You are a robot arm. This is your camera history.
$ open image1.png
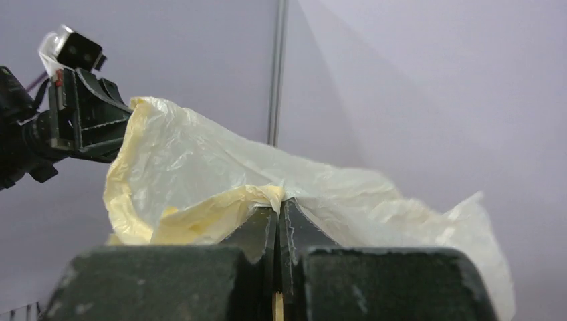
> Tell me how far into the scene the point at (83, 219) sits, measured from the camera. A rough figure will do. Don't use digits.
seventy-five centimetres
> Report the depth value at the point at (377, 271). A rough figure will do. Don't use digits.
three centimetres
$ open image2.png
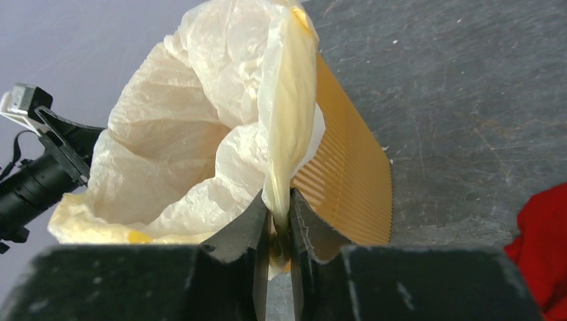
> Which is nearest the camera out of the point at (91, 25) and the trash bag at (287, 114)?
the trash bag at (287, 114)
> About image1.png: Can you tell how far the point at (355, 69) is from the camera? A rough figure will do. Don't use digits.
seventy-six centimetres
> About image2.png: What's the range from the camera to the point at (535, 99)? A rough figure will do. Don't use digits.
thirty-six centimetres
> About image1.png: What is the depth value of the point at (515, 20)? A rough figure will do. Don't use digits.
fifty centimetres
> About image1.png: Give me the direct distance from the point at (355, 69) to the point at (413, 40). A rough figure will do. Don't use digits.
sixteen centimetres
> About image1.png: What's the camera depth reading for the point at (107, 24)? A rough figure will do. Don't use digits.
sixty-six centimetres
